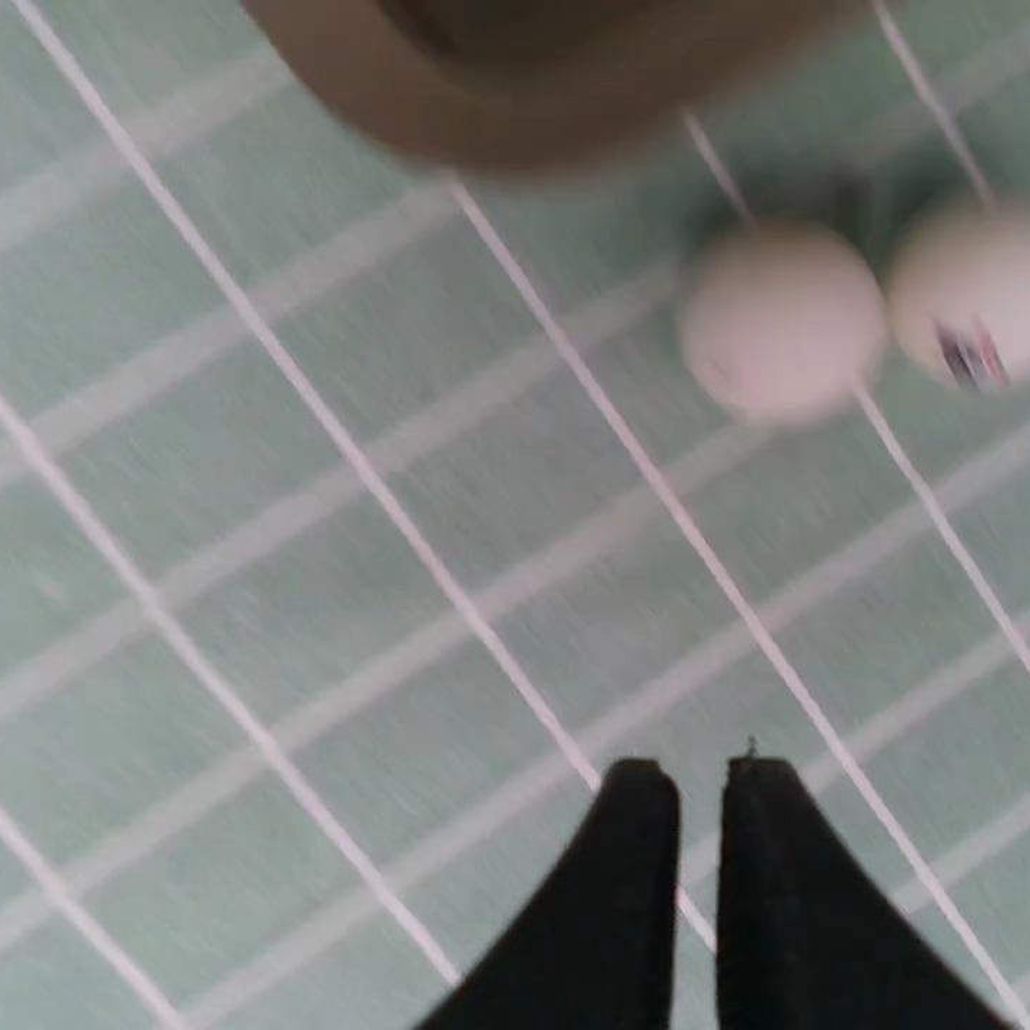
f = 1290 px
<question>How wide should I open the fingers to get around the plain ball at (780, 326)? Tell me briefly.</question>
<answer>Measured across, the plain ball at (780, 326) comes to 4.3 cm.</answer>
